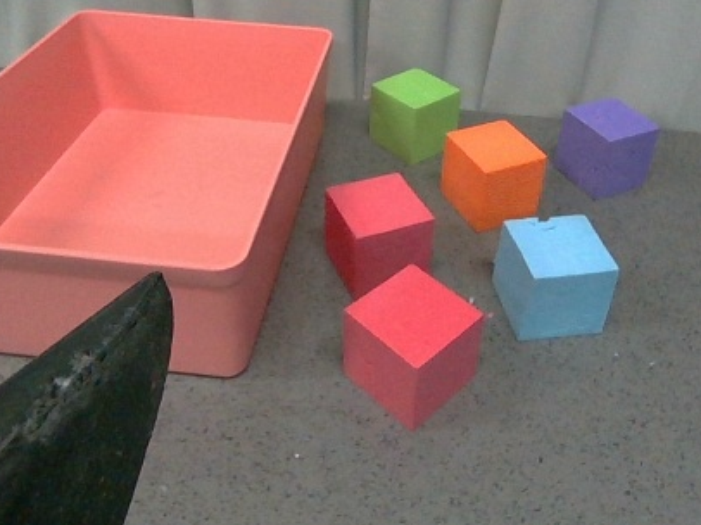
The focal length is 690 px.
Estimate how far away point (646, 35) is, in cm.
67.9
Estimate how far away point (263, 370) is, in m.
0.435
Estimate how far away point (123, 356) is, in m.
0.083
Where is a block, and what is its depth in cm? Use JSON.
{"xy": [413, 335], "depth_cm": 39.0}
